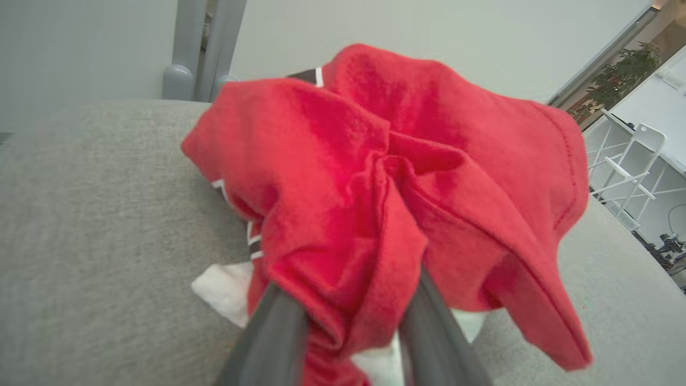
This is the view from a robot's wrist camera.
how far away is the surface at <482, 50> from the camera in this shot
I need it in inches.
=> 22.7
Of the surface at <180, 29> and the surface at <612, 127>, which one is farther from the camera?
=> surface at <612, 127>
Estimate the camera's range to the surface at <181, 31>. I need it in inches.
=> 13.9
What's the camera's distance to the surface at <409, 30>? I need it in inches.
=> 19.1
